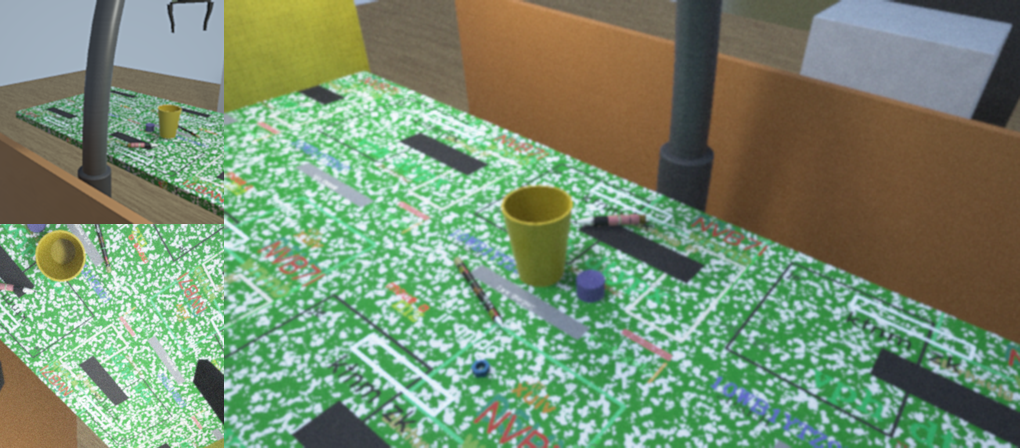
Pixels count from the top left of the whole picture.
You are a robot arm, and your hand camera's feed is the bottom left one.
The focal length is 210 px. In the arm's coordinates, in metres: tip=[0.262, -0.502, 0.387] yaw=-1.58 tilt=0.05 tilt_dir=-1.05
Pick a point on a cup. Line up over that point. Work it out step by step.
Cup: pixel (60, 255)
Spot straight below the gripper: (78, 266)
Error right in the image ≈ -0.037 m
Error up in the image ≈ 0.023 m
Image right, in the arm's axes = (cos(yaw), sin(yaw)) = (cos(-1.58), sin(-1.58)) = (-0.009, -1.000)
Image up, in the arm's axes = (-sin(yaw), cos(yaw)) = (1.000, -0.009)
Move = error right · image right + error up · image up = -0.037 · (-0.009, -1.000) + 0.023 · (1.000, -0.009) = (0.023, 0.037) m
Target = tip + move = (0.262, -0.502) + (0.023, 0.037) = (0.285, -0.465) m
Distance to move = √(0.023² + 0.037²) = 0.044 m
Lined up to begin with (within 0.02 m)? 0.044 ≥ 0.02, so no
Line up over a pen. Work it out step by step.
Pen: pixel (100, 239)
Spot straight below the gripper: (78, 266)
Error right in the image ≈ 0.045 m
Error up in the image ≈ 0.052 m
Image right, in the arm's axes = (cos(yaw), sin(yaw)) = (cos(-1.58), sin(-1.58)) = (-0.009, -1.000)
Image up, in the arm's axes = (-sin(yaw), cos(yaw)) = (1.000, -0.009)
Move = error right · image right + error up · image up = 0.045 · (-0.009, -1.000) + 0.052 · (1.000, -0.009) = (0.052, -0.045) m
Target = tip + move = (0.262, -0.502) + (0.052, -0.045) = (0.314, -0.547) m
Distance to move = √(0.052² + (-0.045)²) = 0.069 m
Lined up to begin with (within 0.02 m)? 0.069 ≥ 0.02, so no
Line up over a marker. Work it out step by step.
Marker: pixel (9, 287)
Spot straight below the gripper: (78, 266)
Error right in the image ≈ -0.147 m
Error up in the image ≈ -0.041 m
Image right, in the arm's axes = (cos(yaw), sin(yaw)) = (cos(-1.58), sin(-1.58)) = (-0.009, -1.000)
Image up, in the arm's axes = (-sin(yaw), cos(yaw)) = (1.000, -0.009)
Move = error right · image right + error up · image up = -0.147 · (-0.009, -1.000) + (-0.041) · (1.000, -0.009) = (-0.040, 0.147) m
Target = tip + move = (0.262, -0.502) + (-0.040, 0.147) = (0.222, -0.355) m
Distance to move = √((-0.040)² + 0.147²) = 0.152 m
Lined up to begin with (within 0.02 m)? 0.152 ≥ 0.02, so no
